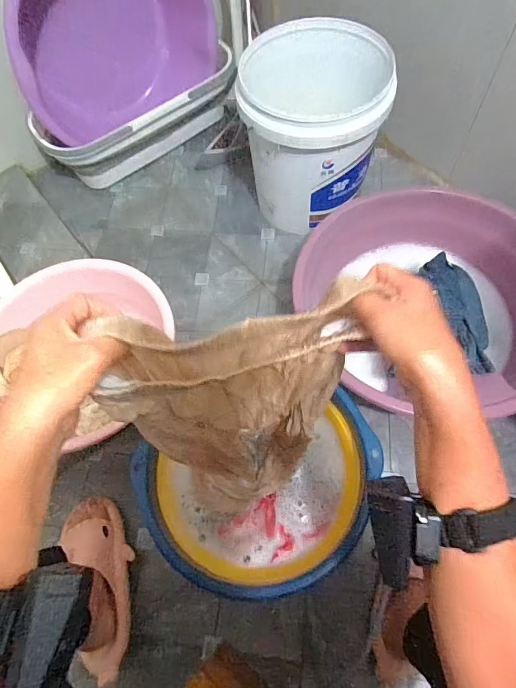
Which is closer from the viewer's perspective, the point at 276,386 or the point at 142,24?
the point at 276,386

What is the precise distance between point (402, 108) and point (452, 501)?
1093 mm

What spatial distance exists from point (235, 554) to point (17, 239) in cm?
92.3

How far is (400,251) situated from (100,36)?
3.289ft

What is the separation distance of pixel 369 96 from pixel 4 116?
1.143 m

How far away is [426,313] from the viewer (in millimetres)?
300

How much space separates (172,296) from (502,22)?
0.869m

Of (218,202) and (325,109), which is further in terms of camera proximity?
(218,202)

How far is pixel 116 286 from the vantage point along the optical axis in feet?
2.472

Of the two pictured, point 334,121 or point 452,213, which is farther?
point 452,213

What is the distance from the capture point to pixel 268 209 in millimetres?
1025

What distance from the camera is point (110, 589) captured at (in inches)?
25.31

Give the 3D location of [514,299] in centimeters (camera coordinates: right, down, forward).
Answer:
(52.3, -9.2, 83.0)

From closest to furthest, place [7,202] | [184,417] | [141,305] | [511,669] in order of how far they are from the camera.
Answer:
[511,669]
[184,417]
[141,305]
[7,202]

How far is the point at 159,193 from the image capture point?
45.69 inches

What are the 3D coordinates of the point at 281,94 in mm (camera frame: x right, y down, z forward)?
(44, -480, 780)

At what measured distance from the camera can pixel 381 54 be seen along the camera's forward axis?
0.772 meters

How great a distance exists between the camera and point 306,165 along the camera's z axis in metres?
0.829

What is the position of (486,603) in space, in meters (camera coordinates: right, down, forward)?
(0.150, 0.171, 0.268)

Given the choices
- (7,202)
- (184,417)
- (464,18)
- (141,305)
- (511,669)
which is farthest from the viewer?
(7,202)

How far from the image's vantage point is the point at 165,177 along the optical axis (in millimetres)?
1181

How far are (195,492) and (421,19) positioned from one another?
1.096 metres

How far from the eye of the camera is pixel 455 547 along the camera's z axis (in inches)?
10.73
